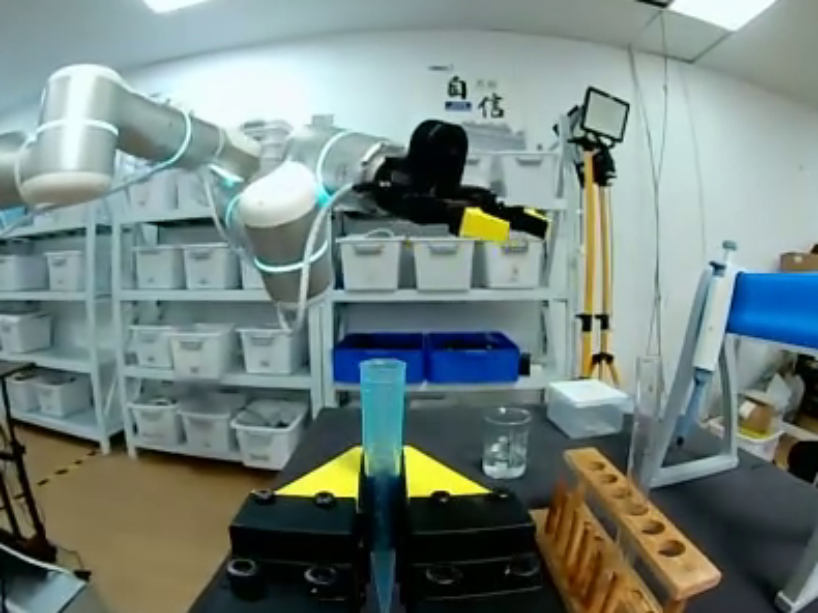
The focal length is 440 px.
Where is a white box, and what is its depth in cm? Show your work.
Location: (444, 259)
Endpoints: (415, 264), (471, 264)
Apparent span = 471 - 415 = 56 px
Actual span ≈ 24.5 cm
Distance from the camera = focal length · actual span / apparent span = 440 · 24.5 / 56 = 192.5 cm
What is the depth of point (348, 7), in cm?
221.0
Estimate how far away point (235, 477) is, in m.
1.98
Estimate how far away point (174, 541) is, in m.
1.37
